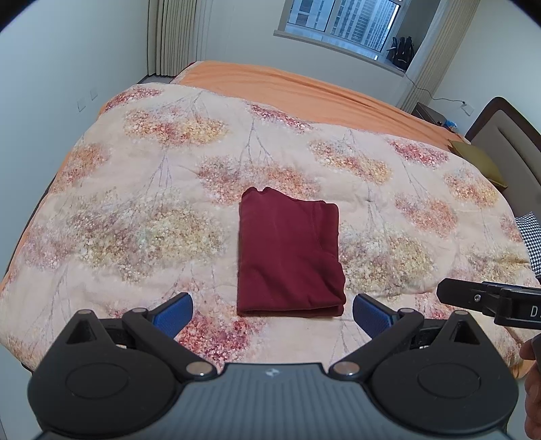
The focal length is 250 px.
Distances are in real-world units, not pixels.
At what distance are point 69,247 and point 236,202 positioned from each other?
336 millimetres

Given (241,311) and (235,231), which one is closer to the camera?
(241,311)

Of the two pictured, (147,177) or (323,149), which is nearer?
(147,177)

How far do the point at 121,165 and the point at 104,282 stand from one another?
256mm

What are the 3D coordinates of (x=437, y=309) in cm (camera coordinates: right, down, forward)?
(37.7, 17.2, 45.9)

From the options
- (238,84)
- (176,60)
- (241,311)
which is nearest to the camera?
(241,311)

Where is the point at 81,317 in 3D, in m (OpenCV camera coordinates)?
(-0.075, 0.033, 0.073)

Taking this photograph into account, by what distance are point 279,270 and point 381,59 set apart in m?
3.094

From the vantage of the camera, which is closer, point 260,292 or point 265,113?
point 260,292

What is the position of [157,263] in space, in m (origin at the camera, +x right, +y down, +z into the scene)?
(-0.186, 0.048, 0.373)

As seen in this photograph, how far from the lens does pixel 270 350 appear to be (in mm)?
344

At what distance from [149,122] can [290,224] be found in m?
0.422

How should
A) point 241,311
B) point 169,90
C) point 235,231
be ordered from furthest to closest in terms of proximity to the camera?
1. point 169,90
2. point 235,231
3. point 241,311

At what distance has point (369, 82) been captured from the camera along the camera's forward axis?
221.4 centimetres

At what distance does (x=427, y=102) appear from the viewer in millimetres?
2106

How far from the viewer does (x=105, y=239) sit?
1.198ft

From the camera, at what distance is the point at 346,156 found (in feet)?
2.135

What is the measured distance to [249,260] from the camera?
41.9 centimetres

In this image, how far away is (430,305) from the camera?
465 mm

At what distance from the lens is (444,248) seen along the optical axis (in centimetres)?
55.1

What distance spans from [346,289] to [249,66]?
1.339 meters

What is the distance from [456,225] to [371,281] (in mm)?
426

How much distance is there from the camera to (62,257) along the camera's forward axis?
12.68 inches
